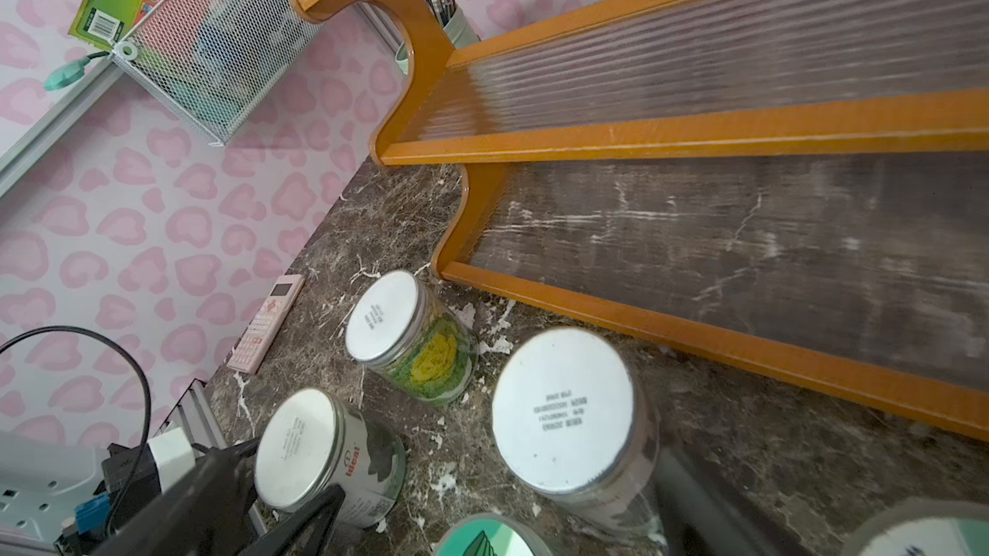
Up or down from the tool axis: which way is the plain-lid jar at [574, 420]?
down

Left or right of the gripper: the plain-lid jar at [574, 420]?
right

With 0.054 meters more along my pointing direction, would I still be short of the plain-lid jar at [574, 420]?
yes

